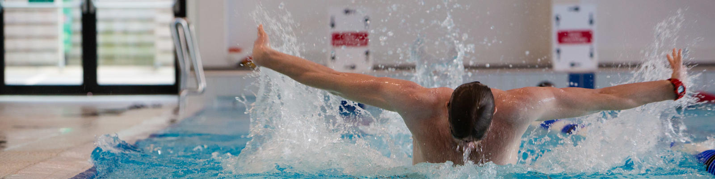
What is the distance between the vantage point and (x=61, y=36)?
20.5 meters

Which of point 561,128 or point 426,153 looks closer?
point 426,153

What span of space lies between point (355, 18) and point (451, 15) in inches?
194

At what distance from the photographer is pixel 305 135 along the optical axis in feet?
20.7

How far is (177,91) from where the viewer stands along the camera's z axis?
20.7 meters

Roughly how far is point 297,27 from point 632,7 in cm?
596

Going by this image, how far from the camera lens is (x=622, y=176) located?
5191mm

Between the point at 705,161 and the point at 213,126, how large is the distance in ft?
18.8

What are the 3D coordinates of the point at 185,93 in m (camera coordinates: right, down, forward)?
(-2.10, 0.05, 13.50)

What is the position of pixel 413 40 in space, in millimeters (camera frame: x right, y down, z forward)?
(972, -856, 19172)

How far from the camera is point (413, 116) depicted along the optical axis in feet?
13.3

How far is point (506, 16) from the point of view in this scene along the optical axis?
20.1 m

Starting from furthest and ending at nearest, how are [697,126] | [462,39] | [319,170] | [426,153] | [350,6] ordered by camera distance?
[462,39], [350,6], [697,126], [319,170], [426,153]

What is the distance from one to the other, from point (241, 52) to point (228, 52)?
0.96 ft

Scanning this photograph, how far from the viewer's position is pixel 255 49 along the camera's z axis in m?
4.70

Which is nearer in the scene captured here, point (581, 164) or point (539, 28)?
point (581, 164)

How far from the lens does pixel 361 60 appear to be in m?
14.8

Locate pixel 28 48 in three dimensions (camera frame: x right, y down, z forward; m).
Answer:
(-6.17, -0.78, 20.77)

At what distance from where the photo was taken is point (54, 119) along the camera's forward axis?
35.7 feet

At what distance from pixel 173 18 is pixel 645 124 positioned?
49.2ft

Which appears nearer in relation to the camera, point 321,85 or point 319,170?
point 321,85

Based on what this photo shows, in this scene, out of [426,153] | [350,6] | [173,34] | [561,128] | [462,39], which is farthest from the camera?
[462,39]

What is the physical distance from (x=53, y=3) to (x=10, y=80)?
1.67 meters
